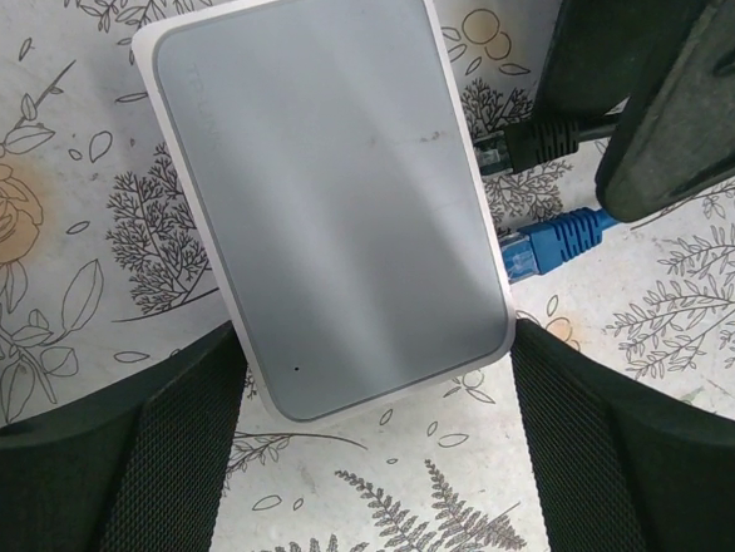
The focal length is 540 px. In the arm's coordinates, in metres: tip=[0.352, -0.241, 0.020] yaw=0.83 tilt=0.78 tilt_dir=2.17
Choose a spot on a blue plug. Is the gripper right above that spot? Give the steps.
Blue plug: pixel (555, 238)
Where the gripper would land: (382, 324)
Offset right in the image: about 0.047 m
Offset up in the image: about 0.023 m
Image right, in the arm's axes = (cos(yaw), sin(yaw)) = (cos(0.83), sin(0.83)) = (0.675, 0.738)
Image up, in the arm's axes = (-sin(yaw), cos(yaw)) = (-0.738, 0.675)
Move = offset right * image right + offset up * image up = 0.047 * (0.675, 0.738) + 0.023 * (-0.738, 0.675) = (0.015, 0.050) m
New position = tip + move = (0.352, -0.241) + (0.015, 0.050) = (0.367, -0.191) m
Distance to move = sqrt(0.015^2 + 0.050^2) = 0.052 m
Lined up (within 0.02 m)? 0.052 >= 0.02, so no
